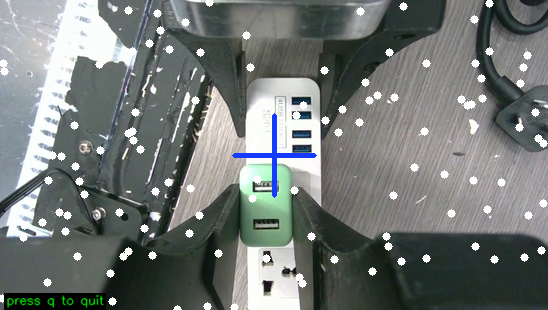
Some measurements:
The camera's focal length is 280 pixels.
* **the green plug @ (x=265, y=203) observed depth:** 133 millimeters
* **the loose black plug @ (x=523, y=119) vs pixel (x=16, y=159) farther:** pixel (x=16, y=159)
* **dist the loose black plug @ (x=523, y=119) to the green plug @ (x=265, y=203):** 177 millimeters
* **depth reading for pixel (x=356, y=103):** 208 millimeters
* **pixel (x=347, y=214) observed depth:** 212 millimeters
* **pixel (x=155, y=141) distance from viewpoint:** 223 millimeters
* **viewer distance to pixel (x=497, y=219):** 202 millimeters
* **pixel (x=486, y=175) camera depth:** 201 millimeters
